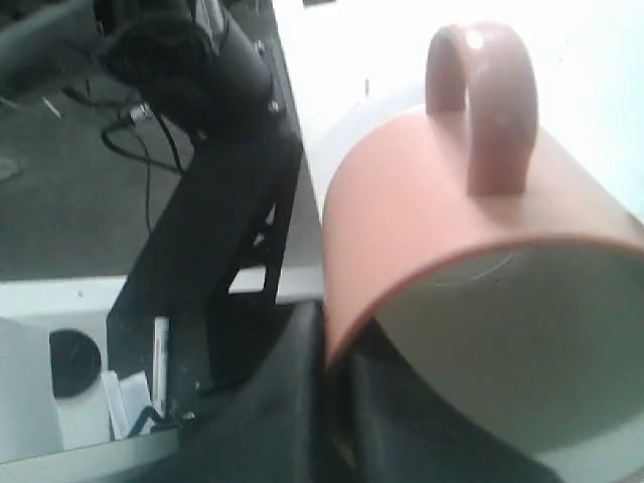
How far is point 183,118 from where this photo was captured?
0.443m

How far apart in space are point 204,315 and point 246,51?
258 millimetres

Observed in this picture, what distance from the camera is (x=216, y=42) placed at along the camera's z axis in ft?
1.269

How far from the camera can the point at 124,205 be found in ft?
5.534

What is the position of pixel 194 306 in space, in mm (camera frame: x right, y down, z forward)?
(-127, 87, 502)

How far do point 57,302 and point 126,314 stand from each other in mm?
195

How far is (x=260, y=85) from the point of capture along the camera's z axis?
1.462 ft

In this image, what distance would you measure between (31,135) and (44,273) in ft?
1.847

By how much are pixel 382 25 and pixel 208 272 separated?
0.280 metres

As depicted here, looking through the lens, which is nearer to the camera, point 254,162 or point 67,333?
point 254,162

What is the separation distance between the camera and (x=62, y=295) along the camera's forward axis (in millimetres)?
678

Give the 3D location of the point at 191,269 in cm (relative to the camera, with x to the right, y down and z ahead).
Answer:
(-12.8, 4.9, 49.1)

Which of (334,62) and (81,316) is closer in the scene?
(334,62)

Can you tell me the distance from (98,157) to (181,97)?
1548 mm

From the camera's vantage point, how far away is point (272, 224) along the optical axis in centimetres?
48.5

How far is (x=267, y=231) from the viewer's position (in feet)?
1.610

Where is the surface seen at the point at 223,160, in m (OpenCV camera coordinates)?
(-0.091, -0.055, 0.463)

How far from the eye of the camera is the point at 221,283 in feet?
1.617

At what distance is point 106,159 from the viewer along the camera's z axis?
1.780m

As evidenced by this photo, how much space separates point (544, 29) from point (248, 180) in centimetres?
27.3

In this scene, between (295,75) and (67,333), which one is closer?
(295,75)
